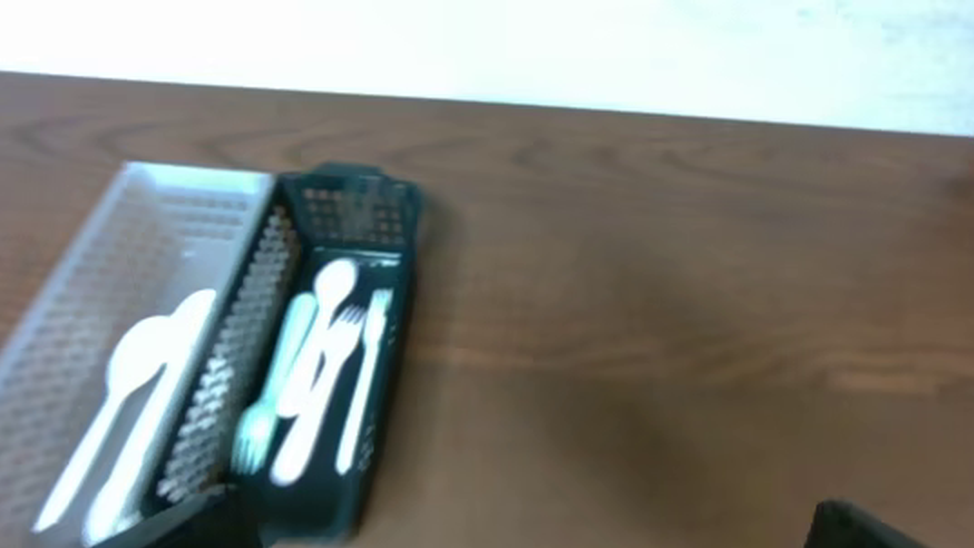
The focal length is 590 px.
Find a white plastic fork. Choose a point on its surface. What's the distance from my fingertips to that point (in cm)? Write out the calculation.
Where the fingertips would meet: at (526, 540), depth ≈ 9.5 cm
White plastic fork: at (341, 336), depth ≈ 49.5 cm
Ahead = object depth - fingertip depth = 49.5 - 9.5 = 40.0 cm
Right of the fingertips ≈ -15.6 cm
Down from the fingertips ≈ -2.4 cm
Straight-line distance = sqrt(ahead^2 + right^2 + down^2) = sqrt(40.0^2 + (-15.6)^2 + (-2.4)^2) = 43.0 cm
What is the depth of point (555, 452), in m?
0.459
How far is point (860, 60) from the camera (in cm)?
61.9
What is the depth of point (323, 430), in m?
0.450
